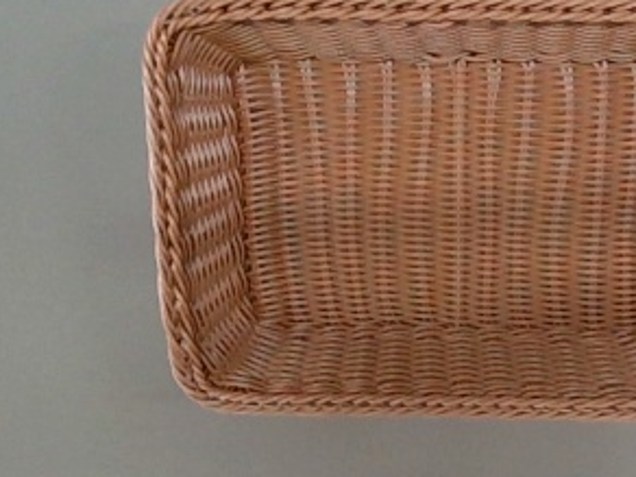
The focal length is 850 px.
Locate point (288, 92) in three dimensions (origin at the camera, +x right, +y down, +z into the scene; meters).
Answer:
(-0.017, -0.090, 0.526)

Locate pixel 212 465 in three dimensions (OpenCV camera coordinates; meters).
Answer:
(-0.070, 0.155, 0.602)

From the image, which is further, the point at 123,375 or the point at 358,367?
the point at 123,375

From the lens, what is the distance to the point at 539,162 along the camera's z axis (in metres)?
0.509

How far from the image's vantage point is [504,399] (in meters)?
0.493

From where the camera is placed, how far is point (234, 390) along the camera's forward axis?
1.723ft

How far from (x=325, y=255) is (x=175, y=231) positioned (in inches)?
3.94

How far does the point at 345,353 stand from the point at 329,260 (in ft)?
0.198

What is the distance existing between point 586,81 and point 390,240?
15.7 cm

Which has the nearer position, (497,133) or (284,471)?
(497,133)

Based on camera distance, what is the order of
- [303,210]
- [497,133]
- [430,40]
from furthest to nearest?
[303,210] > [497,133] > [430,40]

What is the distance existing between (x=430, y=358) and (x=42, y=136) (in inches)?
11.09

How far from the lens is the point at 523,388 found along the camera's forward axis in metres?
0.498

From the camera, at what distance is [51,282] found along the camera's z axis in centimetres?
58.7

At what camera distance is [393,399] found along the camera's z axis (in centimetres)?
50.5

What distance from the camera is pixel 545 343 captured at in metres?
0.527

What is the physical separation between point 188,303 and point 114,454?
0.516 feet

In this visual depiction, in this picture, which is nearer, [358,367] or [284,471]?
[358,367]

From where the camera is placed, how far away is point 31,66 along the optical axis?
1.811ft

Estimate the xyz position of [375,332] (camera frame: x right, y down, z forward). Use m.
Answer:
(0.038, 0.061, 0.551)

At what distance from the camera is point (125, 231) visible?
57.0cm

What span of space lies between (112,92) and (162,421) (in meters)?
0.222

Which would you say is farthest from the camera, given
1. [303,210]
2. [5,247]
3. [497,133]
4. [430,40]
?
[5,247]
